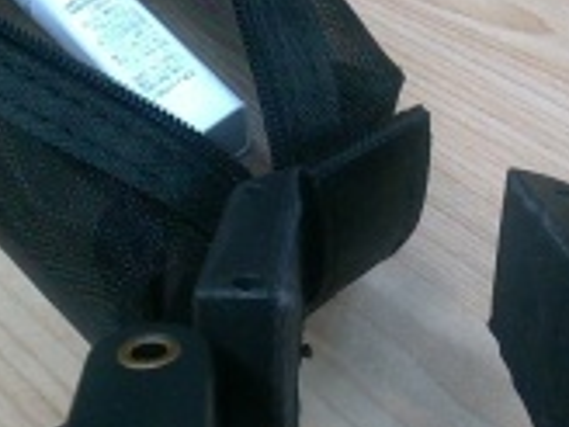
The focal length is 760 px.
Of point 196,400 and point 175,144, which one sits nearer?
point 196,400

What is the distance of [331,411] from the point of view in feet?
0.52

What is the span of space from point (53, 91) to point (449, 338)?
0.10m

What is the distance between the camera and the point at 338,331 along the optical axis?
168 mm

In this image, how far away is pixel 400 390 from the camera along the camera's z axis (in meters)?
0.16

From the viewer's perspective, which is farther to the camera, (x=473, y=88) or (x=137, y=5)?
(x=473, y=88)

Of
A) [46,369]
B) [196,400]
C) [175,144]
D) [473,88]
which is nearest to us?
[196,400]

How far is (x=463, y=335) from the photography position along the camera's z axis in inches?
6.61

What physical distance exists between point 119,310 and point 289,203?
0.107ft

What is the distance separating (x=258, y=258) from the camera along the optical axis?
78 mm

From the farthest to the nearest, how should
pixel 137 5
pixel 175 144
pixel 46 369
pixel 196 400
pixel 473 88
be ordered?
pixel 473 88
pixel 137 5
pixel 46 369
pixel 175 144
pixel 196 400

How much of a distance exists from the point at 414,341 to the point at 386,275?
0.02m

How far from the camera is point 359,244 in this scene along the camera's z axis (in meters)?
0.12

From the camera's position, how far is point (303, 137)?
105 millimetres

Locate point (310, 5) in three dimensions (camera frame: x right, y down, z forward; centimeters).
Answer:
(0.4, -3.1, 11.2)

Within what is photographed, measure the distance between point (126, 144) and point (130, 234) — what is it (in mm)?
12

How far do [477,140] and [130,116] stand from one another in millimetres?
123

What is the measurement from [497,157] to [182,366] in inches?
5.67

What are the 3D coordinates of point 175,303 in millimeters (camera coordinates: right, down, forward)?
(-14, 12, 100)

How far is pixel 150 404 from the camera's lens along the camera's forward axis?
0.210ft

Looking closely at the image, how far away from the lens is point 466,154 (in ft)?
0.64

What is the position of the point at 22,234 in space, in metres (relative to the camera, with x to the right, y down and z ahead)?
(-0.037, 0.003, 0.109)

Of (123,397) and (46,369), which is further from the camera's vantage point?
(46,369)
